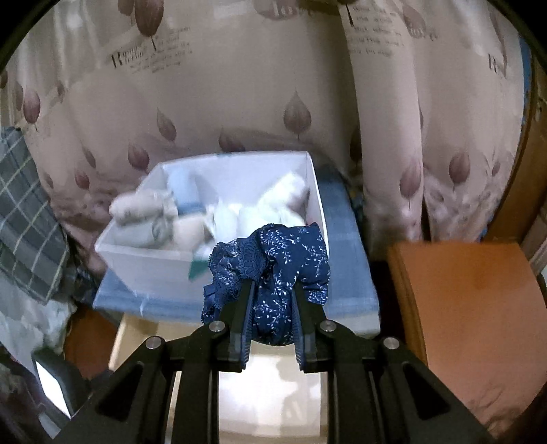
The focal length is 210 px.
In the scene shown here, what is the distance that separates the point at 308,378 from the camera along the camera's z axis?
11.93 inches

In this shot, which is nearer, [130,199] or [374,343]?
[374,343]

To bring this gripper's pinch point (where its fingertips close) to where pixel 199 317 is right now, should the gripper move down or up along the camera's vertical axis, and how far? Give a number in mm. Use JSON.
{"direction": "down", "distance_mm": 79}

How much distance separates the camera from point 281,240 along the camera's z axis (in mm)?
116

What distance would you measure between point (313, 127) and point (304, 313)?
372 millimetres

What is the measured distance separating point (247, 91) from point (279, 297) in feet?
1.157

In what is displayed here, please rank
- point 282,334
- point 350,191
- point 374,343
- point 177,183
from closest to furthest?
point 374,343
point 282,334
point 177,183
point 350,191

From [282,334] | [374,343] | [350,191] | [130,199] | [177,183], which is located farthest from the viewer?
[350,191]

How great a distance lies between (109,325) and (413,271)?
1.073m

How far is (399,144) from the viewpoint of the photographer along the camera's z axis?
26.4 cm

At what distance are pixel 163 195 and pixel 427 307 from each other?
420mm

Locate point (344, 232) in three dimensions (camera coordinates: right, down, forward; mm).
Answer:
(125, 2, 354)

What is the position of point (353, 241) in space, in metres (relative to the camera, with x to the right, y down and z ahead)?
(0.137, 0.017, 0.339)

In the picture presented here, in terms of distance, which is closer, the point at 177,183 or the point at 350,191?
the point at 177,183

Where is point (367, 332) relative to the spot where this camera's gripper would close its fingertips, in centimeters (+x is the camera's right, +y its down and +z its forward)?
(12.3, 9.7, 10.7)

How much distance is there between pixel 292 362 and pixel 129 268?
30.7 centimetres

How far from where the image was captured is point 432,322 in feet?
0.644

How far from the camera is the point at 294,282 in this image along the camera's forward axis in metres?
0.107

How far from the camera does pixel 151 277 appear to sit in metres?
0.233

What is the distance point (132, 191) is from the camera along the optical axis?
0.525m

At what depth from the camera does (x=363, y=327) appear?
24.0 centimetres

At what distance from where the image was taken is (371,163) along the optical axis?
0.318 metres

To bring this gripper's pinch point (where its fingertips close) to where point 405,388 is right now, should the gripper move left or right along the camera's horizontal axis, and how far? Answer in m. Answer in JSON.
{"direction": "right", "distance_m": 0.041}

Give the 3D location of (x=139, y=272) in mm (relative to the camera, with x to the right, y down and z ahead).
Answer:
(-170, 52, 226)

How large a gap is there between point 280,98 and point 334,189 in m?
0.225

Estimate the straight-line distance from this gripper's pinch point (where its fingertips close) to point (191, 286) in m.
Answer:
0.151
